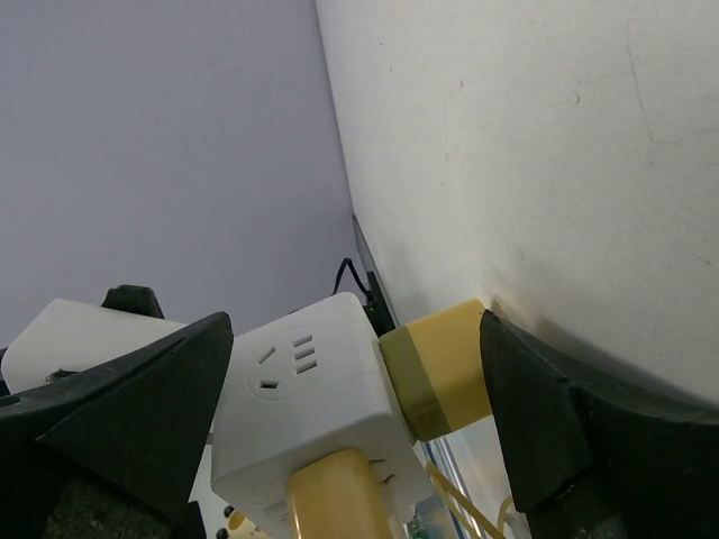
Q1. From fingertips to the white socket adapter at (308, 393), what's the distance?
A1. 0.027 m

